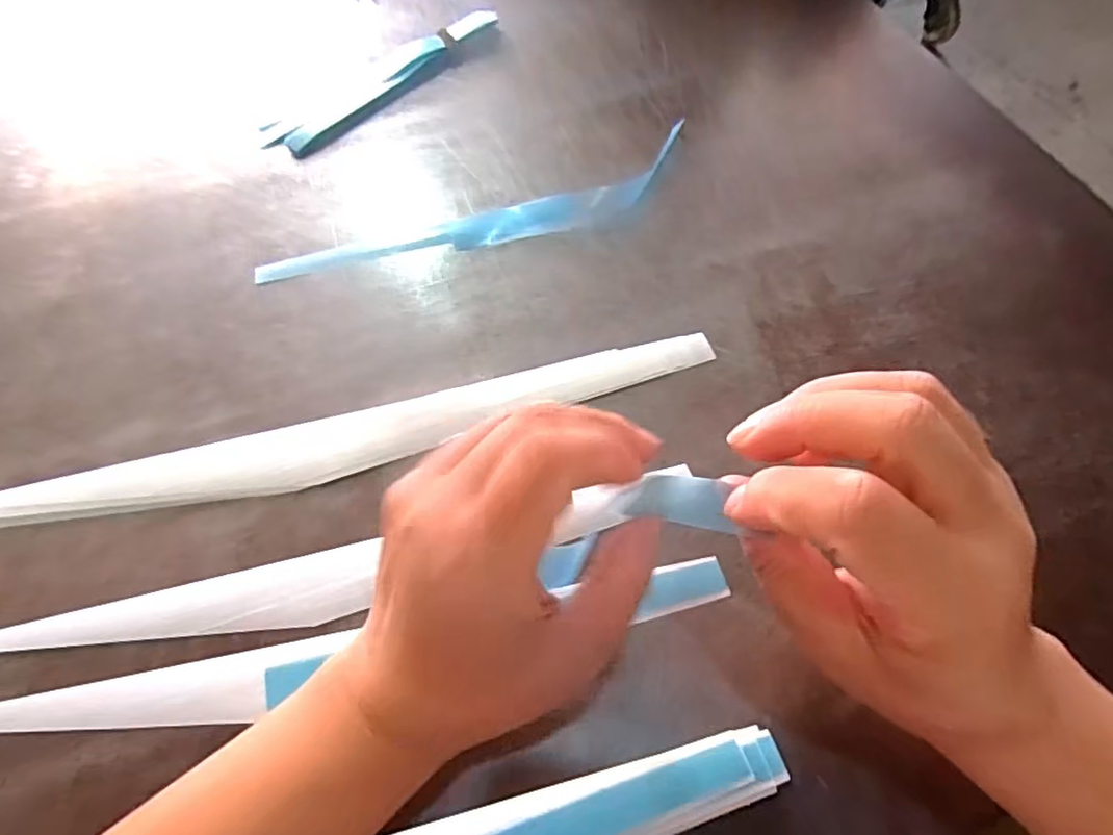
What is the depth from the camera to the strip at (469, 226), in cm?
44.3
